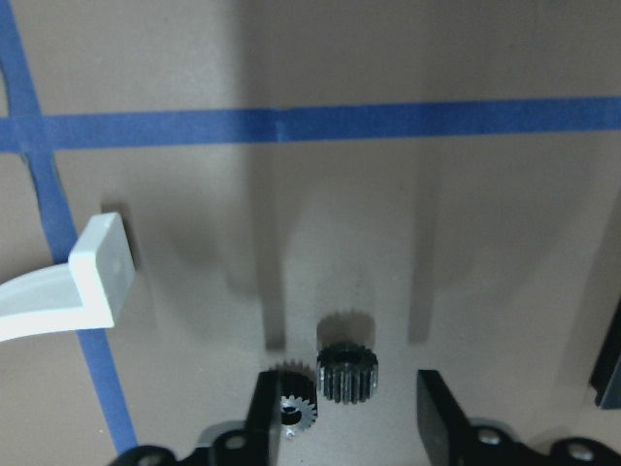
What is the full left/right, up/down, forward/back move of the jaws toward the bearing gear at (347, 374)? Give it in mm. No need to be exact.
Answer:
1 left; 11 up; 6 back
